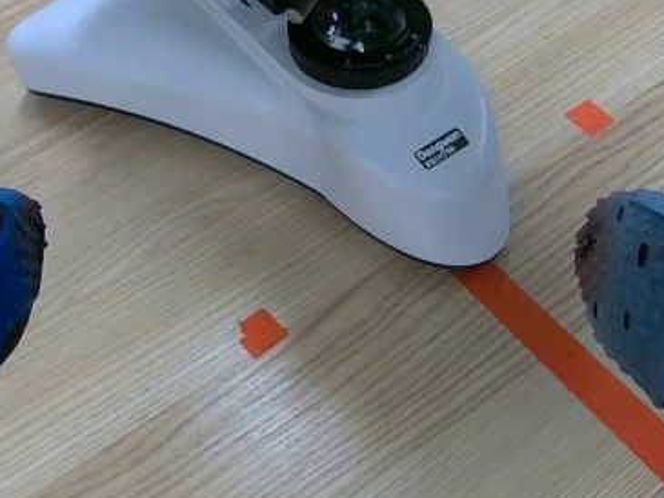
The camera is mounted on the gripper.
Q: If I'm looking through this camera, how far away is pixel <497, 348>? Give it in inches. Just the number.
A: 12.9
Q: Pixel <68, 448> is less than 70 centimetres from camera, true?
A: yes
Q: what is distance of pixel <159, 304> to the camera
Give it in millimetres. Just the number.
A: 341
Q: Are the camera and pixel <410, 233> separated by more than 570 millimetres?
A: no
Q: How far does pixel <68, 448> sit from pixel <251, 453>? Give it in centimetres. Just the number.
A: 8.1
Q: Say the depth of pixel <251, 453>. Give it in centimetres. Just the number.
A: 30.2
